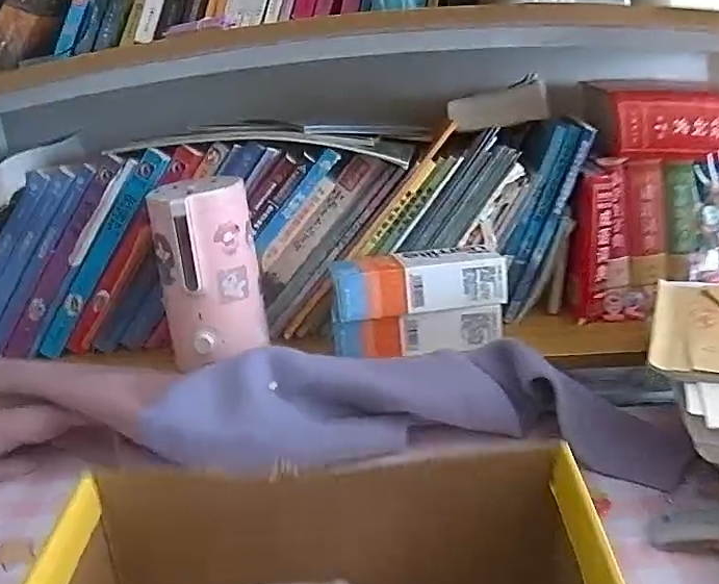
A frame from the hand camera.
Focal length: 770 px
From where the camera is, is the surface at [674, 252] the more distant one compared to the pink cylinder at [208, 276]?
yes
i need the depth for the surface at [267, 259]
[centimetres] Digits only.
70.1
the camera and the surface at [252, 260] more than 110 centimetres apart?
no
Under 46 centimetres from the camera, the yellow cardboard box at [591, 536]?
yes
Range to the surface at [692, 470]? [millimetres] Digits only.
540
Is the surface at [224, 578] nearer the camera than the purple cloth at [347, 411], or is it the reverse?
surface at [224, 578]
